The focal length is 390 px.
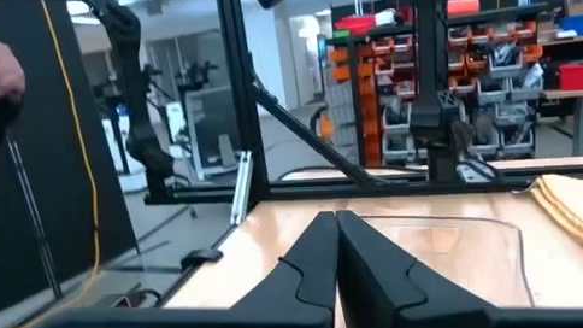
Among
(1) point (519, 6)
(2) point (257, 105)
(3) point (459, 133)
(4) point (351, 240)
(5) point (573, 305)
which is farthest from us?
(1) point (519, 6)

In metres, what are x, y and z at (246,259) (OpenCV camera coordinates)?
(-0.064, 0.136, 0.558)

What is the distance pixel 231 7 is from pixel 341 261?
680 mm

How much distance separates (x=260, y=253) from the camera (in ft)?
1.864

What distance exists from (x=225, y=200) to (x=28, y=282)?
5.863ft

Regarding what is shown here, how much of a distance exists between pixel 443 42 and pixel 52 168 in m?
2.109

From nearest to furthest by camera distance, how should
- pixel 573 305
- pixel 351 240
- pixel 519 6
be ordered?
pixel 351 240, pixel 573 305, pixel 519 6

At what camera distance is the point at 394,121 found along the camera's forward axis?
7.255ft

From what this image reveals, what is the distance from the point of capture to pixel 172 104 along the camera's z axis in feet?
12.402

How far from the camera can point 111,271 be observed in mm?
2261

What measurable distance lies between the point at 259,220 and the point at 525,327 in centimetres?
66.3

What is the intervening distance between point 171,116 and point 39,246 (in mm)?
1867

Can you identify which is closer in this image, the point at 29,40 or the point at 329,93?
the point at 29,40

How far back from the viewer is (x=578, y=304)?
36.7 centimetres

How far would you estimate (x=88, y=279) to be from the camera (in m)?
2.205

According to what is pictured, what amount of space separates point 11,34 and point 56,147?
59.8 cm

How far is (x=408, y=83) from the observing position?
2.082m

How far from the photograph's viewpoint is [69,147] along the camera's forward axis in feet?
7.067

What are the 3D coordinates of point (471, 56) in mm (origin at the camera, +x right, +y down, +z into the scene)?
(863, -517, 1843)

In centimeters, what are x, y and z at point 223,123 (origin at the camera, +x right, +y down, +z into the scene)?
(-49.6, -29.6, 285.2)

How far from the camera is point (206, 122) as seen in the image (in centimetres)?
287.1

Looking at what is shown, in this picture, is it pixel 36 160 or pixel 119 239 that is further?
pixel 119 239

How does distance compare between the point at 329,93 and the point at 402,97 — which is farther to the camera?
the point at 329,93
